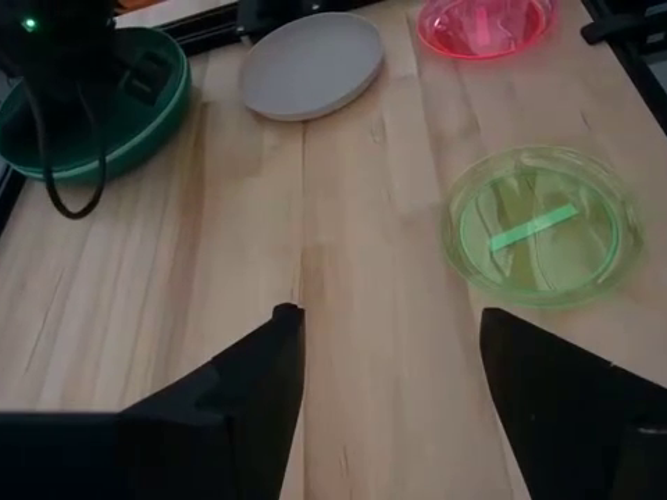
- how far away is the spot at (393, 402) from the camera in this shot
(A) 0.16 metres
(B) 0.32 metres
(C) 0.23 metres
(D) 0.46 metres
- (B)
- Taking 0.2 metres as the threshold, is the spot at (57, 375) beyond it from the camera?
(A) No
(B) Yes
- (B)
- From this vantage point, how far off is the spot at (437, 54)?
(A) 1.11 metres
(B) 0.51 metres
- (B)
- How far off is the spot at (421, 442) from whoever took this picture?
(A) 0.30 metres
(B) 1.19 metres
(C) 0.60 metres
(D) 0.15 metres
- (A)
